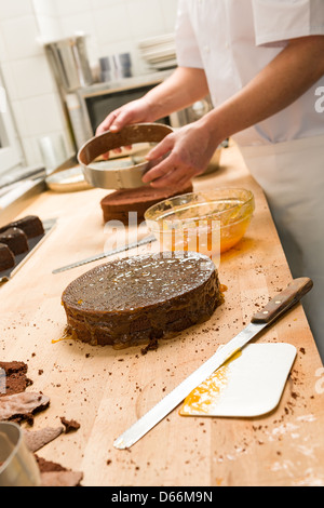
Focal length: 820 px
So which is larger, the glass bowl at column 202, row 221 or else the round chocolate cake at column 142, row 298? The round chocolate cake
